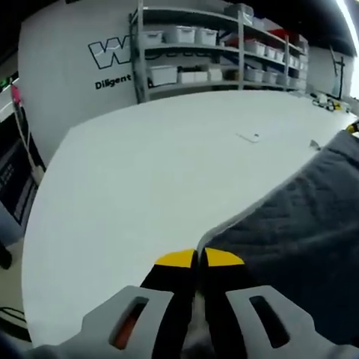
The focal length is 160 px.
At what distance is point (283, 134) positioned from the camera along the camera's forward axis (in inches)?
12.13

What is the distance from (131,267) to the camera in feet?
0.41

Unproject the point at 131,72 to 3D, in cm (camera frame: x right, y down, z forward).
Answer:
(-73.2, -153.2, 185.6)

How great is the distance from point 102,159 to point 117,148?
0.04 meters

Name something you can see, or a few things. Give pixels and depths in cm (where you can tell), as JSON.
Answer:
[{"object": "table", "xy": [148, 179], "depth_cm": 22.2}, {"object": "grey towel", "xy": [328, 224]}]

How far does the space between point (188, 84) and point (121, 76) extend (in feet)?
3.22

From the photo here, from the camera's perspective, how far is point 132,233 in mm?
154

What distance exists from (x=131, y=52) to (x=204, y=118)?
2.20 metres

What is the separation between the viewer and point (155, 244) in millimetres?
143

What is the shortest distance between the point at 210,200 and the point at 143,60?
181.3 cm

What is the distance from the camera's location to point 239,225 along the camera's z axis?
13.4 centimetres

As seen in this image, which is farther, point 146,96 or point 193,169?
point 146,96

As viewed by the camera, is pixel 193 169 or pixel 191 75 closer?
pixel 193 169

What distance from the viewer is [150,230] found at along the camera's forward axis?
0.16m

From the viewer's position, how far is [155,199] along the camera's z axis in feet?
0.62

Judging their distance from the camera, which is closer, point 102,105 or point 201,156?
point 201,156

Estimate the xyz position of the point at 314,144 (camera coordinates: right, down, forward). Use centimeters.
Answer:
(30.8, -8.1, 26.1)

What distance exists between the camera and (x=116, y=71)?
174.6 centimetres
